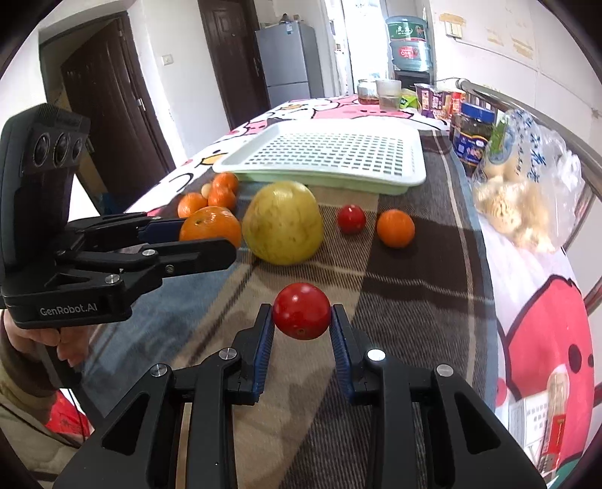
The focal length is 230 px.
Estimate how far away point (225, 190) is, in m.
0.286
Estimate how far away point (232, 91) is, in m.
1.815
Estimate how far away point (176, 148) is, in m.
1.570
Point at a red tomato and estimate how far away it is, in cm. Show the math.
Position in the image: (301, 316)
Edge pixels: (272, 311), (331, 311)
Apparent span = 331 - 272 = 59 px
True span ≈ 2.9 cm
Distance = focal length * true span / apparent span = 230 * 2.9 / 59 = 11.3 cm
